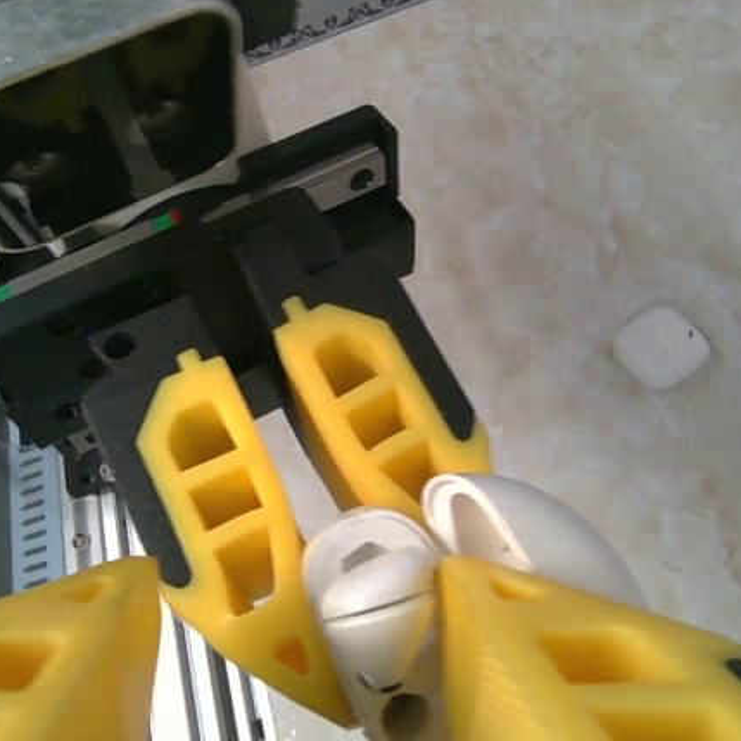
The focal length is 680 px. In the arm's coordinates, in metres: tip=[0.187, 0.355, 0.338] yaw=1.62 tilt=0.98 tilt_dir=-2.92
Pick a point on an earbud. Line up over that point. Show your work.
Earbud: pixel (373, 595)
Where the gripper would land: (300, 590)
Gap right in the image ≈ 0.011 m
Gap up in the image ≈ -0.002 m
Image right, in the arm's axes = (cos(yaw), sin(yaw)) = (cos(1.62), sin(1.62)) = (-0.049, 0.999)
Image up, in the arm's axes = (-sin(yaw), cos(yaw)) = (-0.999, -0.049)
Move = gap right * image right + gap up * image up = 0.011 * (-0.049, 0.999) + (-0.002) * (-0.999, -0.049) = (0.001, 0.011) m
New position = tip + move = (0.187, 0.355) + (0.001, 0.011) = (0.188, 0.366) m
Distance to move = sqrt(0.001^2 + 0.011^2) = 0.011 m
Lined up already (within 0.02 m)? 0.011 < 0.02, so yes
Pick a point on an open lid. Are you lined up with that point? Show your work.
Open lid: pixel (520, 517)
Where the gripper would land: (300, 590)
Gap right in the image ≈ 0.030 m
Gap up in the image ≈ 0.008 m
Image right, in the arm's axes = (cos(yaw), sin(yaw)) = (cos(1.62), sin(1.62)) = (-0.049, 0.999)
Image up, in the arm's axes = (-sin(yaw), cos(yaw)) = (-0.999, -0.049)
Move = gap right * image right + gap up * image up = 0.030 * (-0.049, 0.999) + 0.008 * (-0.999, -0.049) = (-0.009, 0.030) m
New position = tip + move = (0.187, 0.355) + (-0.009, 0.030) = (0.178, 0.385) m
Distance to move = sqrt((-0.009)^2 + 0.030^2) = 0.031 m
Lined up (within 0.02 m)? 0.031 >= 0.02, so no
